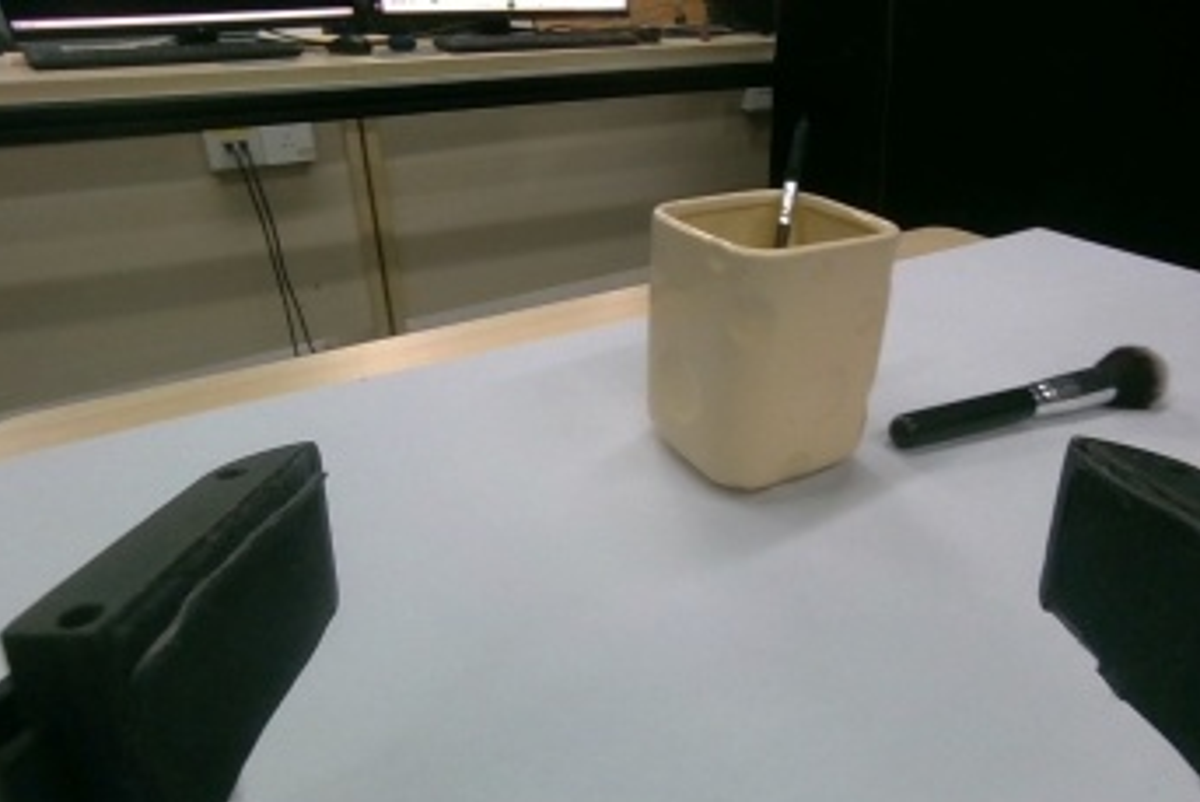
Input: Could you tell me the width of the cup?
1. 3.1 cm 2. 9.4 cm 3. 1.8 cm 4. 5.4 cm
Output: 2
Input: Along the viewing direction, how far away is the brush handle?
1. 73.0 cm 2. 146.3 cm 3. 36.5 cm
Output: 3
